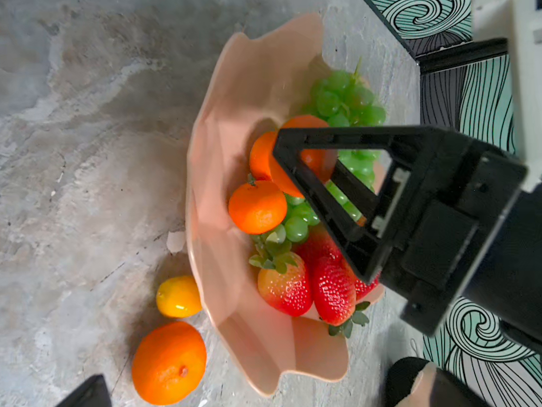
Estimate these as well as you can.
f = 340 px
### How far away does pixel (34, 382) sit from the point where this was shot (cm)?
16.7

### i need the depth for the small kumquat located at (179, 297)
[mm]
211

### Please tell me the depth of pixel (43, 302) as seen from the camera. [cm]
17.0

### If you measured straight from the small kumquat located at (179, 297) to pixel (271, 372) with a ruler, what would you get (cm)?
7.4

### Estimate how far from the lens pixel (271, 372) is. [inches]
8.6

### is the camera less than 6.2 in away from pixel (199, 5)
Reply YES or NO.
NO

